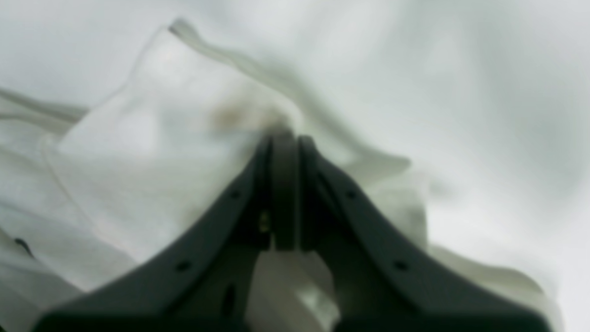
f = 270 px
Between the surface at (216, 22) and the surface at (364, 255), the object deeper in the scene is the surface at (216, 22).
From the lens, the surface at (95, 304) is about 47 mm away.
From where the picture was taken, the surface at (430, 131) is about 118 mm away.
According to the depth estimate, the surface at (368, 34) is 115 mm from the camera.
